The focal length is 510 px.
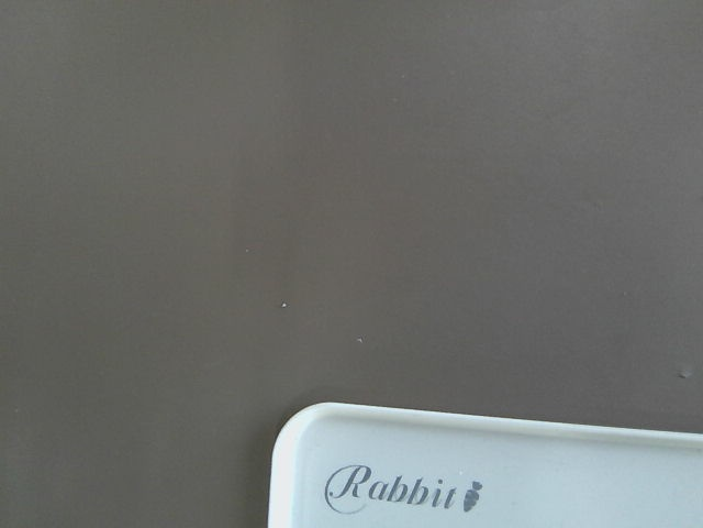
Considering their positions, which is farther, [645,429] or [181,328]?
[181,328]

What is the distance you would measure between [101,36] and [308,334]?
0.868ft

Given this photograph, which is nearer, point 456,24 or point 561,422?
point 561,422

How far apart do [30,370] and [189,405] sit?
123 millimetres

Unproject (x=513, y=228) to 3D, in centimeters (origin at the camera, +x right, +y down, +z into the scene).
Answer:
(9.2, -2.0, 29.0)

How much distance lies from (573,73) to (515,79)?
1.27 inches

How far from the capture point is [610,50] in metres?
0.290

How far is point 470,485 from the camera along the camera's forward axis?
278 mm

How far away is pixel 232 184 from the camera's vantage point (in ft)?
1.086

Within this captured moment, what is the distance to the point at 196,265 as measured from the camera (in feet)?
1.084

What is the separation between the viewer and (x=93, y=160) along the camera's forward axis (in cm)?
35.6

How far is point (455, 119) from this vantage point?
0.304 m

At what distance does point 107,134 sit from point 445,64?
23.5cm

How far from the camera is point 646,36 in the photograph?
0.940ft

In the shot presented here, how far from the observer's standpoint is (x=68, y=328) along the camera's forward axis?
0.345 meters

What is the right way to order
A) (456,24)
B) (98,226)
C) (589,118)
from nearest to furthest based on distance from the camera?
(589,118) → (456,24) → (98,226)

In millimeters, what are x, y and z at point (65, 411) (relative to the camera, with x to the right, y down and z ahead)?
(-192, 100, 339)

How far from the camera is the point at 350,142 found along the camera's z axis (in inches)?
12.48

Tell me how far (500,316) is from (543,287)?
28mm

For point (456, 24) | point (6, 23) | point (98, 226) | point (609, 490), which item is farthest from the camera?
point (6, 23)

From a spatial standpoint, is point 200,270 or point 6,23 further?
point 6,23

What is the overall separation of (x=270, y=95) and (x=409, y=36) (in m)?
0.095

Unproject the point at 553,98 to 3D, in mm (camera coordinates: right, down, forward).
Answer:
(116, -95, 293)
